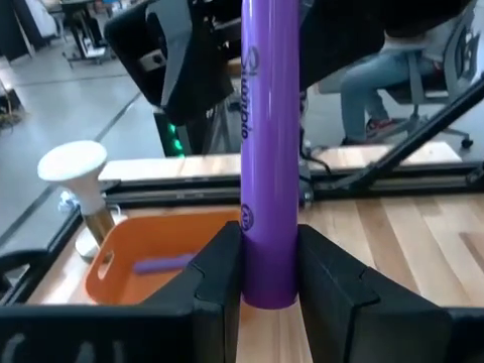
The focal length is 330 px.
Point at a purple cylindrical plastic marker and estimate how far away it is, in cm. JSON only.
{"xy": [268, 15], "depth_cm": 8.9}
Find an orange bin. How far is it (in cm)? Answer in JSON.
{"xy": [145, 238], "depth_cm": 48.1}
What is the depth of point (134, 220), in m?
0.47
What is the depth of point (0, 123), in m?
3.74
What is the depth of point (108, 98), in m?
4.14
